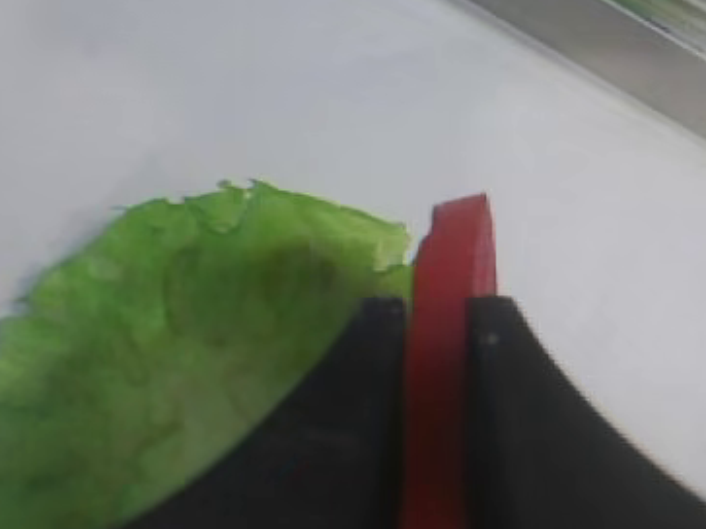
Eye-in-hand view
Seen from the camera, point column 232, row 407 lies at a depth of 21.2 cm.
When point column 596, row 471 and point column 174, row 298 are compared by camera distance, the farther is point column 174, row 298.
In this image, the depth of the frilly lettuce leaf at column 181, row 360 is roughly 21.2 cm.
